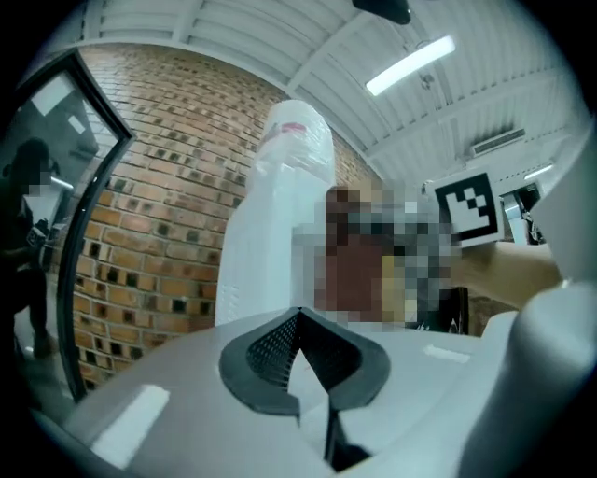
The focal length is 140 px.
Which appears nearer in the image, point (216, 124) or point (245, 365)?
point (245, 365)

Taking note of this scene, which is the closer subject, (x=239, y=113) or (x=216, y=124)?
(x=216, y=124)

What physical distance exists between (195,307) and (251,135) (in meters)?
0.876

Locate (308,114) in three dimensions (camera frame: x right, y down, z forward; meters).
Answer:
(0.037, -0.412, 0.377)

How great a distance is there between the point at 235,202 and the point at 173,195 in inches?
9.53

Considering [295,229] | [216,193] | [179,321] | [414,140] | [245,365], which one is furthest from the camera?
[414,140]

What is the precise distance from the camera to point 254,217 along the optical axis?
20.0cm

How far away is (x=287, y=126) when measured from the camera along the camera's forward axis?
33.4 centimetres

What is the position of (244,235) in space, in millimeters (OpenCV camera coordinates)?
(-84, -5, 220)

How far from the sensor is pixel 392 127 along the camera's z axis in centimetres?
170.0

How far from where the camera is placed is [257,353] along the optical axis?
2.39 inches

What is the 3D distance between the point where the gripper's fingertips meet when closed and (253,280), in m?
0.075

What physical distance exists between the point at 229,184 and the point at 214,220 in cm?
18.0

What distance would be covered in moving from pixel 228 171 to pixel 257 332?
67.2 cm

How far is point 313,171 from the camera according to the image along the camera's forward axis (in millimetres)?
316

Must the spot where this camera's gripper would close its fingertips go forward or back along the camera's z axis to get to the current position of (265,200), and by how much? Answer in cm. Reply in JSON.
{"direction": "forward", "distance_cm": 7.0}

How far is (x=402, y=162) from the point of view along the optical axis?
2.199 meters

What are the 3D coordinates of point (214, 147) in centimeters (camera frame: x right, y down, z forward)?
(-38.8, -42.8, 53.5)

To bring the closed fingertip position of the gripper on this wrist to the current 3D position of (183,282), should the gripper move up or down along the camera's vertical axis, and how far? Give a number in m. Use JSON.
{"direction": "down", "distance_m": 0.090}

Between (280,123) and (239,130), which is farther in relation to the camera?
(239,130)

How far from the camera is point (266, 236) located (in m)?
0.150

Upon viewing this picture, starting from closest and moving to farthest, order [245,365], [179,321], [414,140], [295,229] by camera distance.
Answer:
[245,365]
[295,229]
[179,321]
[414,140]

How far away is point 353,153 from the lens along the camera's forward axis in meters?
1.685

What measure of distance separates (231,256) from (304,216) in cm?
17.3

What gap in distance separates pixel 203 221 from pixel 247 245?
15.12 inches

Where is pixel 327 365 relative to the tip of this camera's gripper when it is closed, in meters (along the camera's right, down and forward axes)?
(0.012, 0.028, -0.039)

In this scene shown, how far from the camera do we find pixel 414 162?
6.983ft
